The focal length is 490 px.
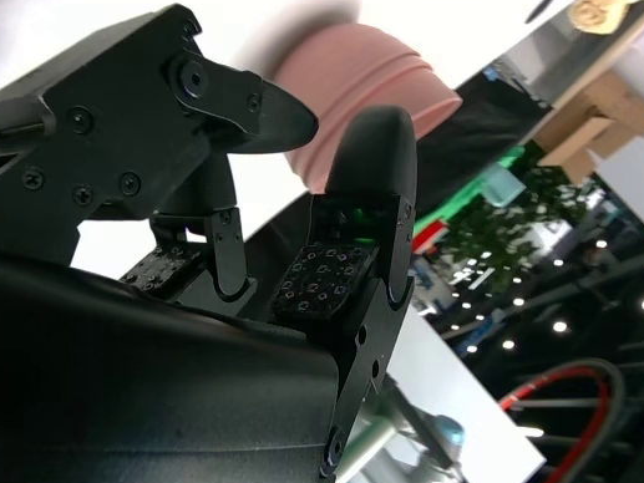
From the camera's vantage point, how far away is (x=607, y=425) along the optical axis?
302.2 cm

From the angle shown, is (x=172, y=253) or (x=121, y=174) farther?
(x=172, y=253)

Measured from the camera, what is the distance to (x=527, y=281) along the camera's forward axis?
4.56m

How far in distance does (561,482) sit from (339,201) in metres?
3.67

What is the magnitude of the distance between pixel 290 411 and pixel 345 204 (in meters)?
0.07

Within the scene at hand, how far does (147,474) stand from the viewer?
63 millimetres

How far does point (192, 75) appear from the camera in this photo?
0.09 meters

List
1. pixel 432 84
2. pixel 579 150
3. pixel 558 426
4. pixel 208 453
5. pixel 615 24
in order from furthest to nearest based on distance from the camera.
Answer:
1. pixel 558 426
2. pixel 579 150
3. pixel 615 24
4. pixel 432 84
5. pixel 208 453

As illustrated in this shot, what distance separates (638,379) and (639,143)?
5.700 ft

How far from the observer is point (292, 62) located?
1.033 ft

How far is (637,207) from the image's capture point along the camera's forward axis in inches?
92.48

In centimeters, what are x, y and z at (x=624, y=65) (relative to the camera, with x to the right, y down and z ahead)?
(131.6, -76.7, 203.2)

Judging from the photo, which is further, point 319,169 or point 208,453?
point 319,169

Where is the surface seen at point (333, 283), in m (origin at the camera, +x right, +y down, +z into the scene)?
(0.003, 0.010, 0.120)

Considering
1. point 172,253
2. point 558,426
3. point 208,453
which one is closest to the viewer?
point 208,453

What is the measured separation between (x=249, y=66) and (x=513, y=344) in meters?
4.75

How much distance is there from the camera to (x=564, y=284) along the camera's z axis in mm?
4469

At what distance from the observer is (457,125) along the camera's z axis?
108.5cm

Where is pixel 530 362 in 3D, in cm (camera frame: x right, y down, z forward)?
(194.8, 113.7, 452.8)

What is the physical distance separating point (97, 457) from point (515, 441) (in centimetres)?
251.9

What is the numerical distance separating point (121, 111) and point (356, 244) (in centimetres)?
6.9

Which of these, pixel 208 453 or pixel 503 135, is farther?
pixel 503 135

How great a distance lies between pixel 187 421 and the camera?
0.07 m
